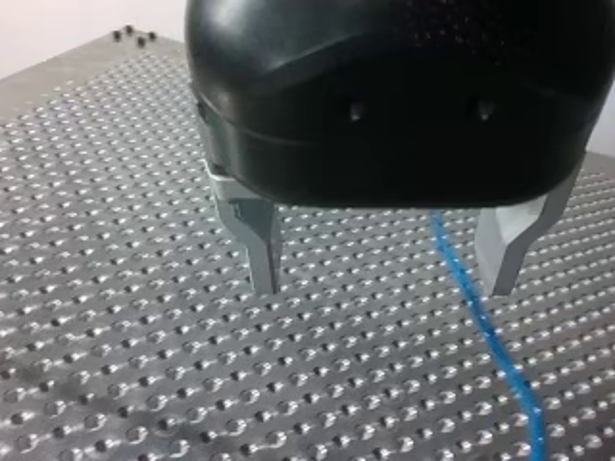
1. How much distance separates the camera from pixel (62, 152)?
46.9 cm
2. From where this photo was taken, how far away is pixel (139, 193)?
44.0 cm
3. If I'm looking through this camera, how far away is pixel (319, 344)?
33.9 cm
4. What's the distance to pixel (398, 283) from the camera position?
40.0 cm
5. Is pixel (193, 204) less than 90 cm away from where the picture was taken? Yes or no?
Yes
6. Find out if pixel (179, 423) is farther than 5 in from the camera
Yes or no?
Yes
